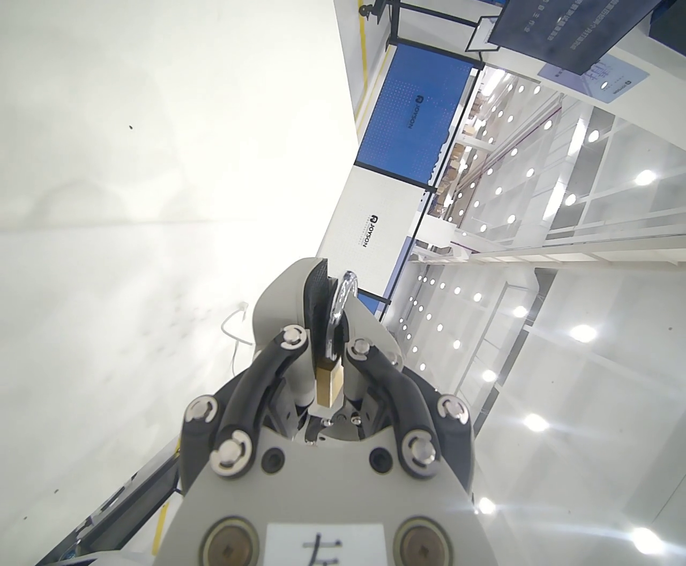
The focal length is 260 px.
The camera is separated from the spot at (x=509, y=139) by 7.65 metres.
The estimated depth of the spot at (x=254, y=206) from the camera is 0.30 metres.
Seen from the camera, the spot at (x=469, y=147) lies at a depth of 8.22 metres.
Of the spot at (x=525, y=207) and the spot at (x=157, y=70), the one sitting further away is the spot at (x=525, y=207).
